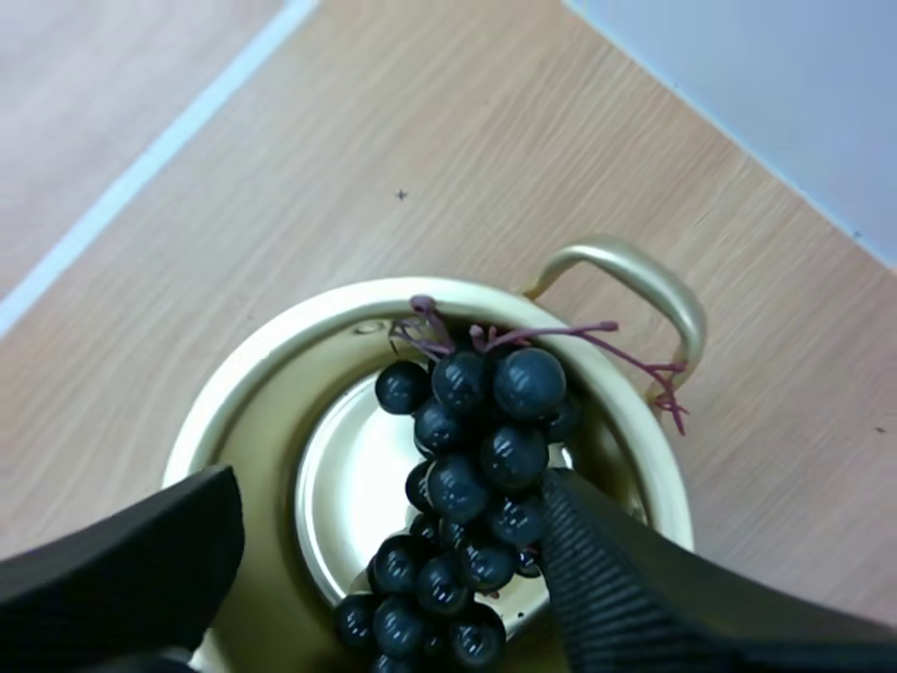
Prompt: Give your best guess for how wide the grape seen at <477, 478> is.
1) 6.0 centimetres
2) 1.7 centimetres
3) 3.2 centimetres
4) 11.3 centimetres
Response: 2

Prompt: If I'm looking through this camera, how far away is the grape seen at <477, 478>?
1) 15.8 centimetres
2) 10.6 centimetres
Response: 1

